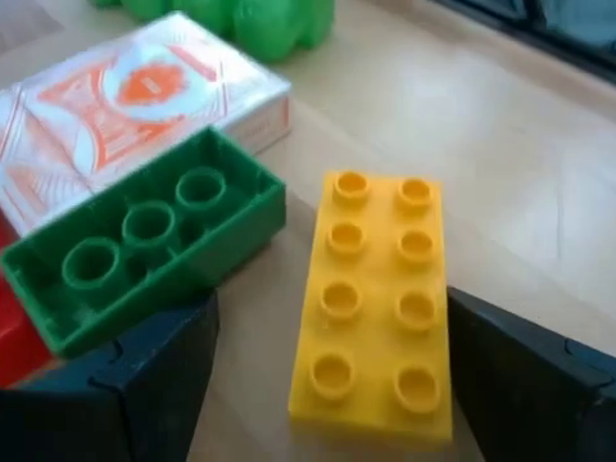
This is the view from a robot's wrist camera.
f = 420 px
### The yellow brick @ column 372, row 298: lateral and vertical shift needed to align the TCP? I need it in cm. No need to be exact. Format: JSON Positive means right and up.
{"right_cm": 1, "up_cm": 1}

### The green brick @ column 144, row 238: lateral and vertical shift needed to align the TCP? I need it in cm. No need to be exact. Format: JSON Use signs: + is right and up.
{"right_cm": -5, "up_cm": 2}

